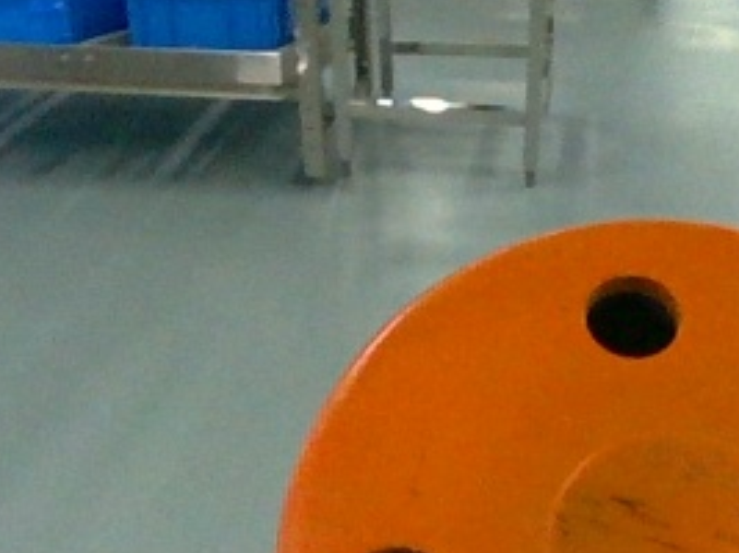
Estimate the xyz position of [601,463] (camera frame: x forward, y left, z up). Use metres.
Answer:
(0.065, -0.014, -0.011)

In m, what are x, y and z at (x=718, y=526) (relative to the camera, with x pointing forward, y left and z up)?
(0.063, -0.020, -0.015)

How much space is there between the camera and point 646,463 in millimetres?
64

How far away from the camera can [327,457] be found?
0.220ft

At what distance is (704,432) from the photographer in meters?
0.064

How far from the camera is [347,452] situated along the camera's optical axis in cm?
6.7

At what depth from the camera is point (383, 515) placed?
0.066 metres

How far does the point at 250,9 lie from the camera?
2.459 m

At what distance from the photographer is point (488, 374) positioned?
6.7 cm

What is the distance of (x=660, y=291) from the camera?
0.220ft

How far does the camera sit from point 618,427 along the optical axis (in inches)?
2.56
